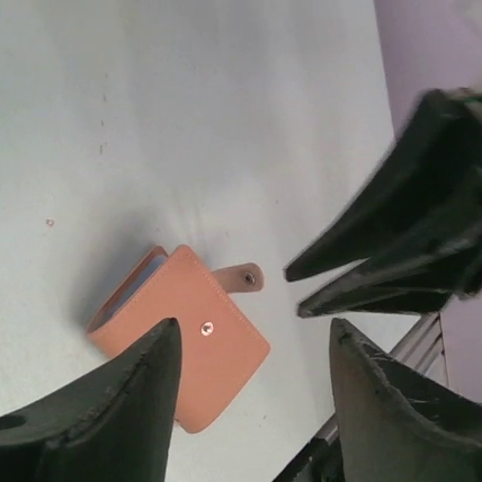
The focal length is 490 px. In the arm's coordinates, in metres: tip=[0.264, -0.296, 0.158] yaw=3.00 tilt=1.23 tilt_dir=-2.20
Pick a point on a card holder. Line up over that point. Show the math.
Card holder: pixel (171, 287)
Where the gripper would land: (13, 327)
Gap right in the image ≈ 0.078 m
Gap up in the image ≈ 0.022 m
Image right, in the arm's axes = (cos(yaw), sin(yaw)) = (cos(3.00), sin(3.00)) = (-0.990, 0.141)
Image up, in the arm's axes = (-sin(yaw), cos(yaw)) = (-0.141, -0.990)
Move = gap right × image right + gap up × image up = 0.078 × (-0.990, 0.141) + 0.022 × (-0.141, -0.990) = (-0.080, -0.011) m
New position = tip + move = (0.264, -0.296) + (-0.080, -0.011) = (0.184, -0.307) m
Distance to move = √((-0.080)² + (-0.011)²) = 0.081 m
Lined up before the move (within 0.02 m)? 0.081 ≥ 0.02, so no
